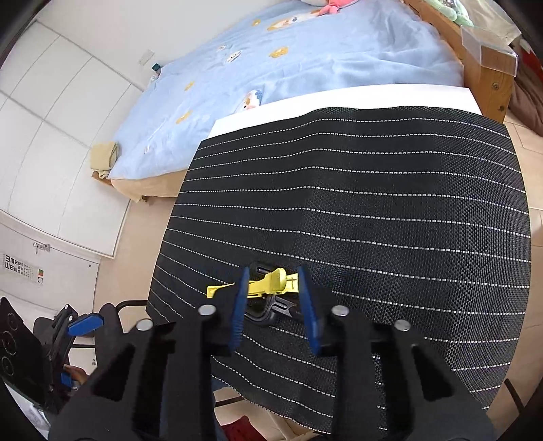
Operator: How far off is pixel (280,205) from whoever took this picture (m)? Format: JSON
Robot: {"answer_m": 0.19}
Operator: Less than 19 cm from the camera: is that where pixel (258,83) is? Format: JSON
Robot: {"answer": false}
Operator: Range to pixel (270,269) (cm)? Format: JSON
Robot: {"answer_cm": 17}
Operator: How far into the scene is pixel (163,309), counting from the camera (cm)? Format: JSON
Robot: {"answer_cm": 24}
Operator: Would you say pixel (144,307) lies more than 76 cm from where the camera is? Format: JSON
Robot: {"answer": true}
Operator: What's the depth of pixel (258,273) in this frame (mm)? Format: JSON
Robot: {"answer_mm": 162}
